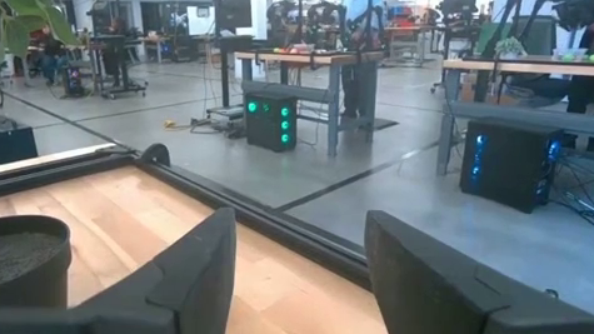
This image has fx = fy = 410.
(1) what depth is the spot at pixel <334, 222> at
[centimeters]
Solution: 214.6 cm
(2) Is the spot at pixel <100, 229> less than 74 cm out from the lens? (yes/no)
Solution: Yes
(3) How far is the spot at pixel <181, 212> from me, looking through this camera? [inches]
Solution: 23.7 in
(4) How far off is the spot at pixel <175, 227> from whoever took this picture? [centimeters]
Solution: 55.4 cm
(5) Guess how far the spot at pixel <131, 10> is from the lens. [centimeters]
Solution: 459.1 cm
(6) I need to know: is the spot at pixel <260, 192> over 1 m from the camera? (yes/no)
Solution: Yes
